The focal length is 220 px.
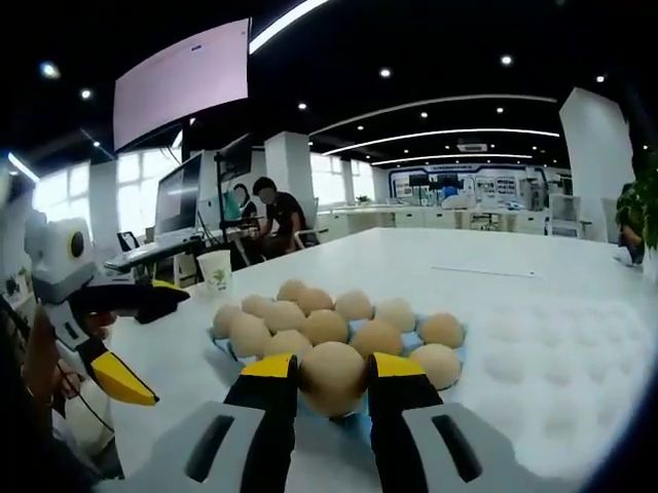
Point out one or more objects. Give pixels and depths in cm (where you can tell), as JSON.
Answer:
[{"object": "person", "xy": [272, 211], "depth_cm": 216.2}, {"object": "white tray", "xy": [555, 334]}, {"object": "brown egg", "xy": [333, 379], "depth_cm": 9.4}, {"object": "cup", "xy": [216, 269], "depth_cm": 37.2}]

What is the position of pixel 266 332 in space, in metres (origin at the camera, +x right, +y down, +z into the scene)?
(-0.058, 0.069, 0.179)

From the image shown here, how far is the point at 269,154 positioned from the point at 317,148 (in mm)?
1613

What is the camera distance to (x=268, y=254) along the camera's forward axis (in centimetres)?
192.9

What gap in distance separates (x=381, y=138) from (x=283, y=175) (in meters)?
2.67

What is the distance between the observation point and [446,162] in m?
5.08

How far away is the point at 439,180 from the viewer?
15.874ft

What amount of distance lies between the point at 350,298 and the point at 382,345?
0.08m

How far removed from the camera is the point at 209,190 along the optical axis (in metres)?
4.05

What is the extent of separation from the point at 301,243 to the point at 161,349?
6.008 feet

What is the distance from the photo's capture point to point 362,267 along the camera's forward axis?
0.50 metres

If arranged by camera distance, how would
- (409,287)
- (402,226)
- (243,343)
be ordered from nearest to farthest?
(243,343) → (409,287) → (402,226)

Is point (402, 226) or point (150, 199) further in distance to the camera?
point (150, 199)

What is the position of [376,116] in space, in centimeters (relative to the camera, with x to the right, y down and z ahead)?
(95.0, -297.2, 391.7)

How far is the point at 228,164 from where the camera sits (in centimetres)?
160.5

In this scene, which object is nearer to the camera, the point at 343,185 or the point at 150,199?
the point at 150,199

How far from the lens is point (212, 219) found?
368.6 cm

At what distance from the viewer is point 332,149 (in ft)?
17.36
